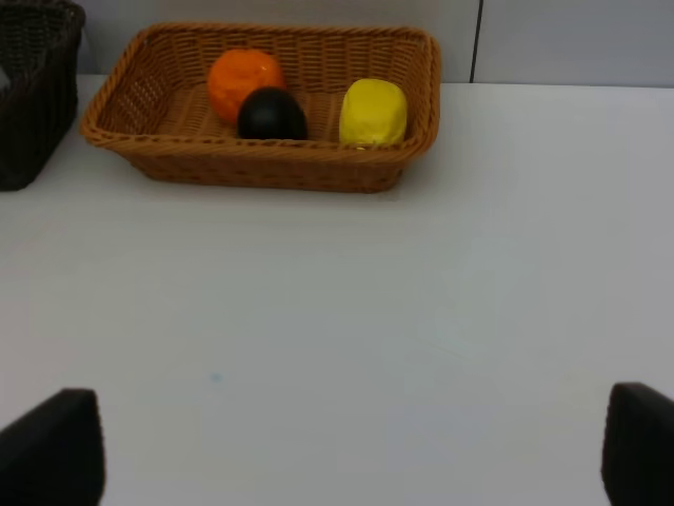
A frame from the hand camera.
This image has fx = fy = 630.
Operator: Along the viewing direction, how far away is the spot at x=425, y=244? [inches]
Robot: ~20.0 in
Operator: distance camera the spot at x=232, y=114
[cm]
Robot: ~57.0 cm
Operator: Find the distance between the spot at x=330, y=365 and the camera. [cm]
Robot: ~43.5 cm
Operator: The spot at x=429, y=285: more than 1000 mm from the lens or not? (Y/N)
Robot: N
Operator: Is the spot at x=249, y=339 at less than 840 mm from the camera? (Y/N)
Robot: Y
